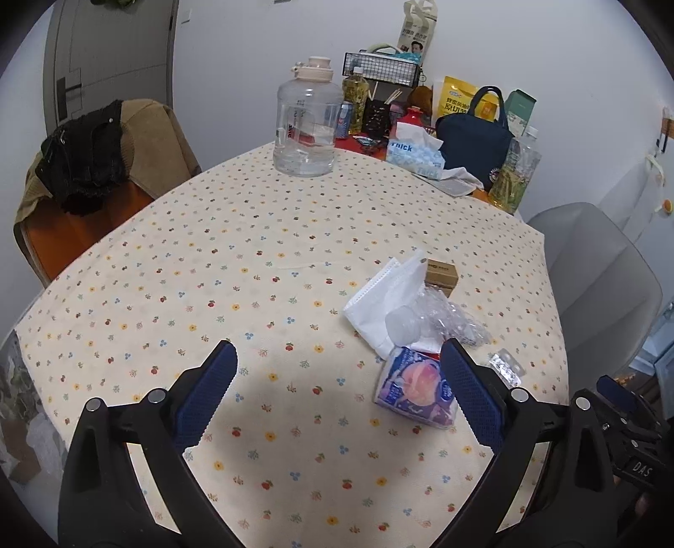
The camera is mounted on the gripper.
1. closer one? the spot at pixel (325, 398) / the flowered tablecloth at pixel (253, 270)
The spot at pixel (325, 398).
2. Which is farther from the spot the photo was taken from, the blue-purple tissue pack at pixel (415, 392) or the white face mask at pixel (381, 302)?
The white face mask.
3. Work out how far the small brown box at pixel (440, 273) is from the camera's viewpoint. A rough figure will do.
About 27 cm.
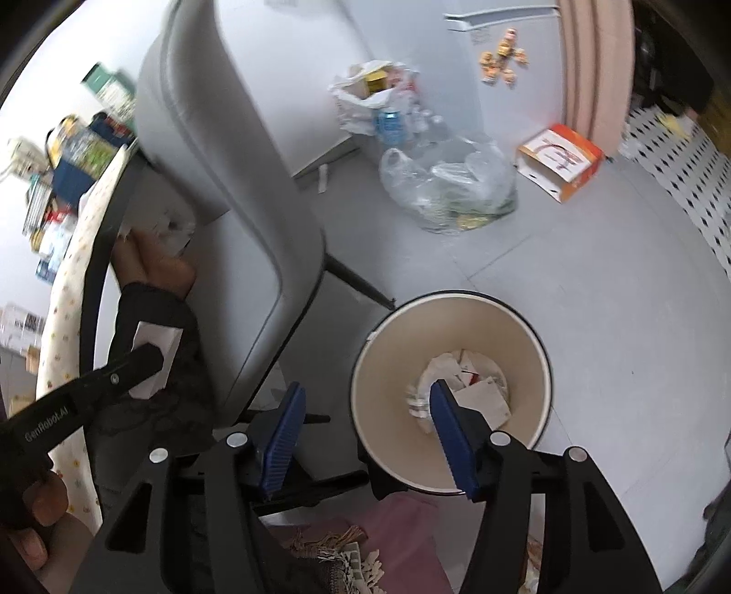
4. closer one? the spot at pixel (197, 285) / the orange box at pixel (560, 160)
The spot at pixel (197, 285).
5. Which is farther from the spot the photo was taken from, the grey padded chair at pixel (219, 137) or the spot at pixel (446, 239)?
The spot at pixel (446, 239).
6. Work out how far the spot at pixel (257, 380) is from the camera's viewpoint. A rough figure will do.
About 42 cm.
